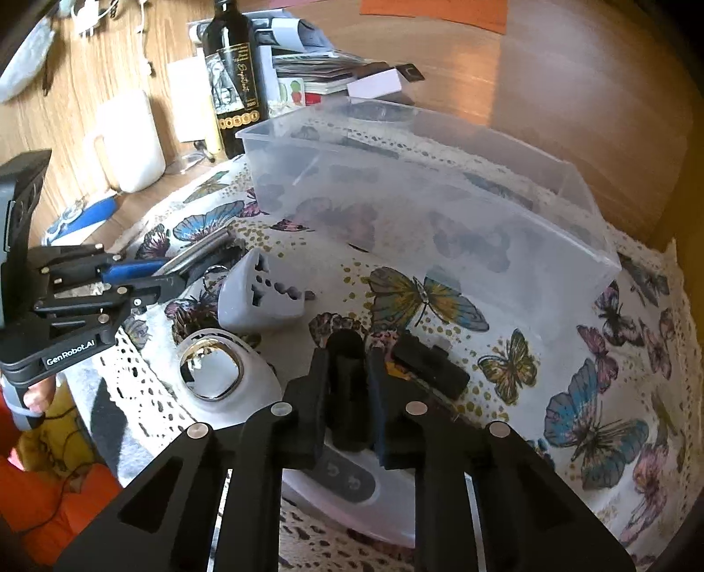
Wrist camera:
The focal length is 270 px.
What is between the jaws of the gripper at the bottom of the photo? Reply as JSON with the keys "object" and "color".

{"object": "an item with a rounded top", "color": "black"}

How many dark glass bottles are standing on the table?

Just one.

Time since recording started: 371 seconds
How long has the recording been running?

The recording has been running for 371 seconds.

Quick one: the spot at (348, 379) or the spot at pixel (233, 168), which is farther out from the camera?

The spot at pixel (233, 168).

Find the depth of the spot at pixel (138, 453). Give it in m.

0.092 m.

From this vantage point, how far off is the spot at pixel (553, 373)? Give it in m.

0.124 m.

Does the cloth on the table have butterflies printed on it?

Yes, it does.

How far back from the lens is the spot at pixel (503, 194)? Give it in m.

0.247 m.

